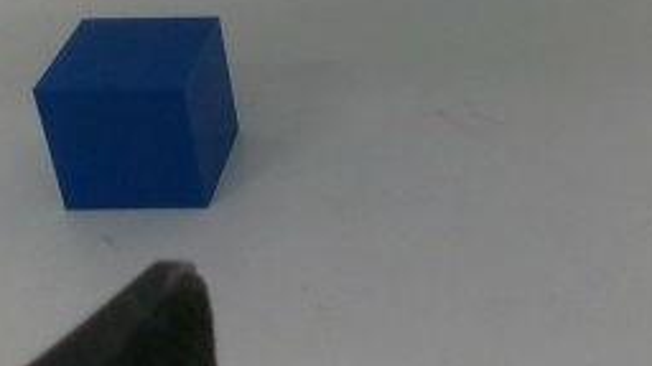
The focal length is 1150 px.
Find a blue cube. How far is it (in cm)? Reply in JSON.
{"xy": [133, 92], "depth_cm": 38.7}
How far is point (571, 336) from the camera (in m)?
0.352
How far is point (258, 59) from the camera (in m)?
0.501
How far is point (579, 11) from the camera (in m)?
0.529
